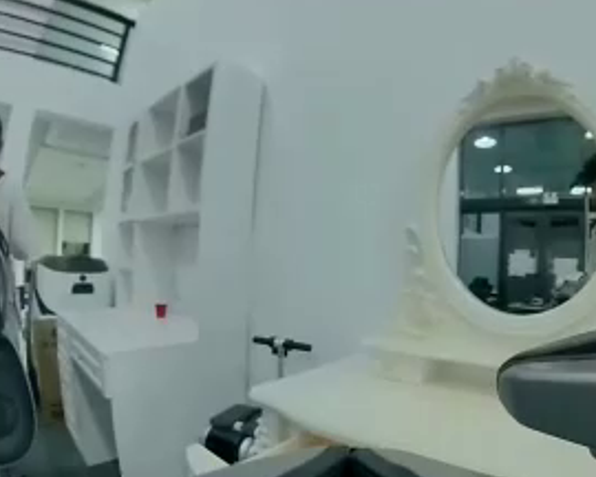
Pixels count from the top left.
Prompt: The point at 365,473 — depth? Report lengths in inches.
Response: 3.3 inches from the camera.

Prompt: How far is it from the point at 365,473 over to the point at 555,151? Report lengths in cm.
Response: My estimate is 91.9 centimetres.

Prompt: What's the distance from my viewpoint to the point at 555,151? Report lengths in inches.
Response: About 27.2 inches from the camera.

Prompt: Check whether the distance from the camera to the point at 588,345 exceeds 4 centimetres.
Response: yes

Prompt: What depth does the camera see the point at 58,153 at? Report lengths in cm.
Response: Its depth is about 344.7 centimetres.

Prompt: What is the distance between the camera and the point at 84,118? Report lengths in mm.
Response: Close to 2937 millimetres.

